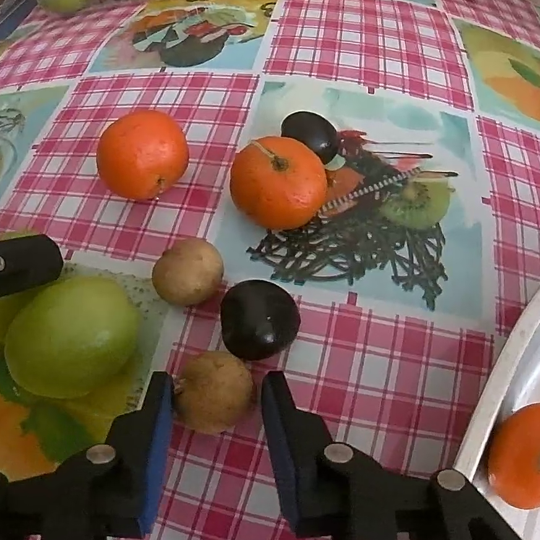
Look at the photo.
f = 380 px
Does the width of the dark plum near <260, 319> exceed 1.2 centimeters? yep
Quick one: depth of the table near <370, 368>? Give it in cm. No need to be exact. 12 centimeters
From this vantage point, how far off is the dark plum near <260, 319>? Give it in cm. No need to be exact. 12 centimeters
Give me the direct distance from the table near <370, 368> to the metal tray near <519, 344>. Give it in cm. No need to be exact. 5 centimeters
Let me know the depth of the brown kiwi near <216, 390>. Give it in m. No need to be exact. 0.11 meters
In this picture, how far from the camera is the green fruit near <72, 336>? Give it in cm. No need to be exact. 12 centimeters
